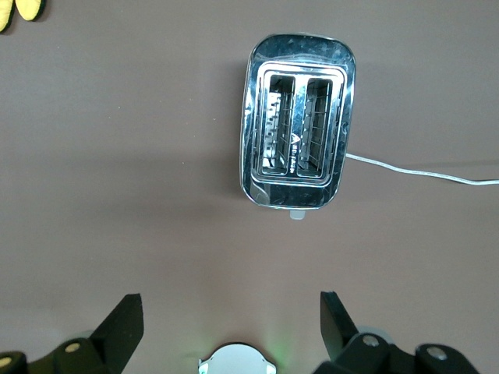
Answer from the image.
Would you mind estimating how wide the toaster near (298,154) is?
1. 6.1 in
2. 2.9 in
1
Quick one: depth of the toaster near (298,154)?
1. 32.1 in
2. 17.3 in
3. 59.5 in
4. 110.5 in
2
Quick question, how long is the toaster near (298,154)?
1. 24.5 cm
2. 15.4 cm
1
